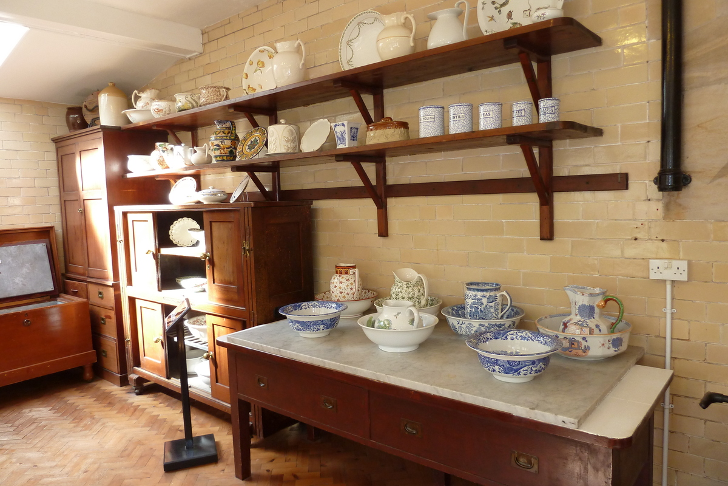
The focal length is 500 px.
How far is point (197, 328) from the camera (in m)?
3.22
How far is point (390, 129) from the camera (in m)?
2.21
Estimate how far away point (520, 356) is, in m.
1.61
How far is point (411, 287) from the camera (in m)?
2.29
